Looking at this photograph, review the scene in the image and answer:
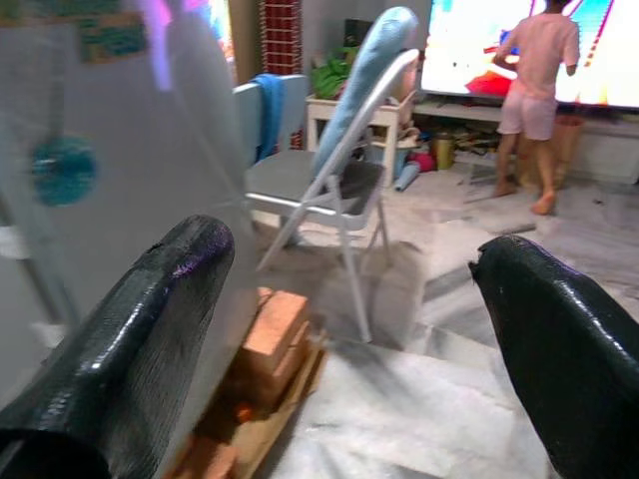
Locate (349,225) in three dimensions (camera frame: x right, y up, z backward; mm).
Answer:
(75, 25, -1007)

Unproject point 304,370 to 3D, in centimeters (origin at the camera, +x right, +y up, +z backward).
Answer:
(-4.0, -34.3, -102.6)

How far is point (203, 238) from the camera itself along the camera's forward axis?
0.288 feet

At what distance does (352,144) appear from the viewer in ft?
2.964

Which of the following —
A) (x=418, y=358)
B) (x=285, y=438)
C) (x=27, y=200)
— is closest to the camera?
(x=27, y=200)

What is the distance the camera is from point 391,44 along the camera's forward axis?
928 millimetres

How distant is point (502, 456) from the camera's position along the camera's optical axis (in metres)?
0.885

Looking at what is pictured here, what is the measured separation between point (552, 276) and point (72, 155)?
45.0 cm

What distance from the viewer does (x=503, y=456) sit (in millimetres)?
885

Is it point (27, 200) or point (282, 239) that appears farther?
point (282, 239)

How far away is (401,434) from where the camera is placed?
926 mm

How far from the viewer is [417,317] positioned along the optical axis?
125.3 centimetres

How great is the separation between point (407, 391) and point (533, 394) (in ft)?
3.356

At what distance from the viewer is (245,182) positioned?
2.858 ft

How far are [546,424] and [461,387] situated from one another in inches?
41.90

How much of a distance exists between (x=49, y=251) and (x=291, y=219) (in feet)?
2.149

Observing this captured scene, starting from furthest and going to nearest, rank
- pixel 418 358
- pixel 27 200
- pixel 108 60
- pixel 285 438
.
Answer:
pixel 418 358
pixel 285 438
pixel 108 60
pixel 27 200

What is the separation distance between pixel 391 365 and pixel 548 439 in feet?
3.505

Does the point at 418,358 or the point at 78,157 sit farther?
the point at 418,358

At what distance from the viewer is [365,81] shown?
0.962m

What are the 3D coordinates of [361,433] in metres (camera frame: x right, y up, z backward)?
(0.097, -0.455, -0.928)

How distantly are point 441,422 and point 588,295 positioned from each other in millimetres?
1008

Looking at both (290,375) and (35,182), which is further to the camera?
(290,375)
